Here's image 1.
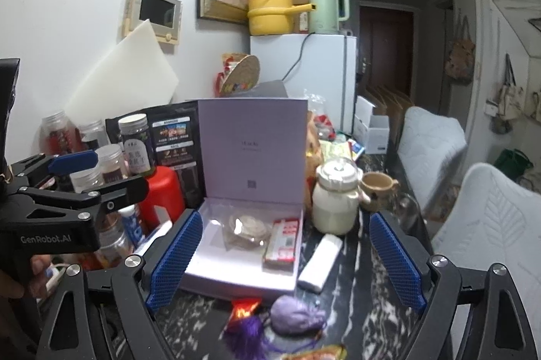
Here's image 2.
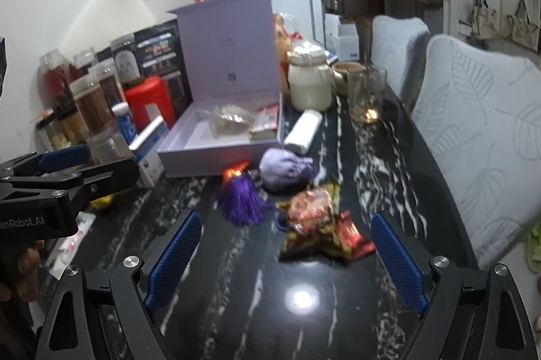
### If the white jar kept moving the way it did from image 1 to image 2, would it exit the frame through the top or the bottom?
the top

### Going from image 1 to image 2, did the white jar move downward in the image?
no

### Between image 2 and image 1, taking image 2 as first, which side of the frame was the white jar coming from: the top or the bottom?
the top

